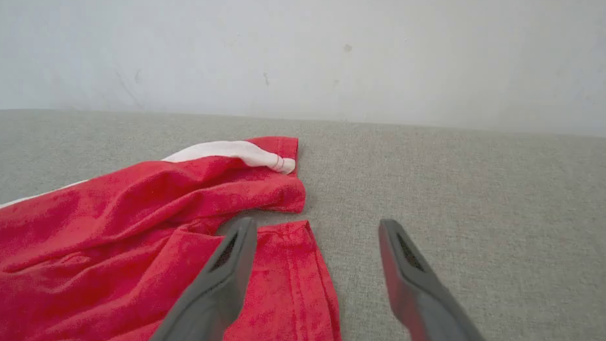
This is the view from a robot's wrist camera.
Ranking the leg hem @ 295,292 and the surface at 323,193 by depth, the farther comes out as the surface at 323,193.
Ranking the surface at 554,270 and the surface at 381,96 by depth, the farther comes out as the surface at 381,96.
Ranking the surface at 578,237 and the surface at 152,10 by depth, the farther comes out as the surface at 152,10.
Ranking the surface at 176,4 and the surface at 596,65 by depth, the farther comes out as the surface at 176,4.
